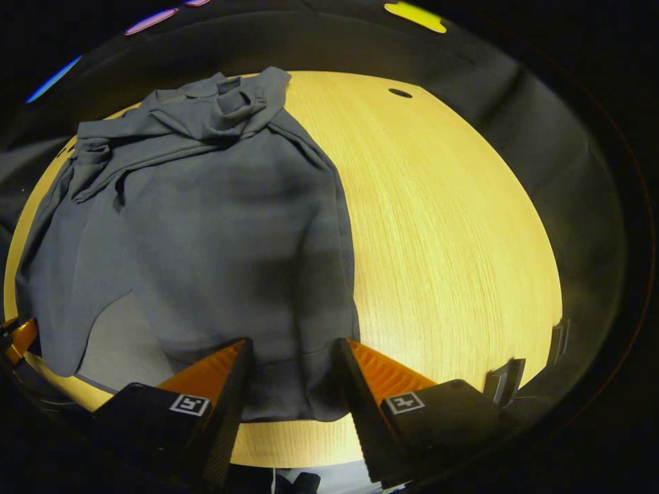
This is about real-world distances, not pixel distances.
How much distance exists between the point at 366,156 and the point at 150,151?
10.82 inches

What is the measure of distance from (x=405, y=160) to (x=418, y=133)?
4.04 inches

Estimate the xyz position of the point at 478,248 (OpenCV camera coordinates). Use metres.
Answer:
(0.168, 0.001, 0.208)

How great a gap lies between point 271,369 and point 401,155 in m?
0.294

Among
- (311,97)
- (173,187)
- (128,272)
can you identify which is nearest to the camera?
(128,272)

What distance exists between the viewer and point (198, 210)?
17.1 cm

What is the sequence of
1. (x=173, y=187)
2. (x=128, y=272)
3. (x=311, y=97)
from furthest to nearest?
(x=311, y=97) → (x=173, y=187) → (x=128, y=272)

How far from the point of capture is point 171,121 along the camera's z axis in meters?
0.194

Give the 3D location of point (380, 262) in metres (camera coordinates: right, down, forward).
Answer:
(0.044, 0.014, 0.184)

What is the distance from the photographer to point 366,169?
0.231 m

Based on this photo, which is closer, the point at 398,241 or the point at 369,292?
the point at 369,292

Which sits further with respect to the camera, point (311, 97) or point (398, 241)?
point (311, 97)

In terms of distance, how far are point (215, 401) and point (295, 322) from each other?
8.7 centimetres

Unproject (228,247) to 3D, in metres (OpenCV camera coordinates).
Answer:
(-0.079, 0.000, 0.161)

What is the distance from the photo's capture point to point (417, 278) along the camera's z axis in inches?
7.17

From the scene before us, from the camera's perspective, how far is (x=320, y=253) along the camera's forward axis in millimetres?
170

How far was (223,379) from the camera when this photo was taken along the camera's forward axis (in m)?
0.084

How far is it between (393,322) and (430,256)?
0.078 m

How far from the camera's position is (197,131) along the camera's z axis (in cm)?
19.4

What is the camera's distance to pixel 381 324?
16.1 centimetres

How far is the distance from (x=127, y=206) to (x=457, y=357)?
1.211ft

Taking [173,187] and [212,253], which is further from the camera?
[173,187]

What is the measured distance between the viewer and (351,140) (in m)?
0.251
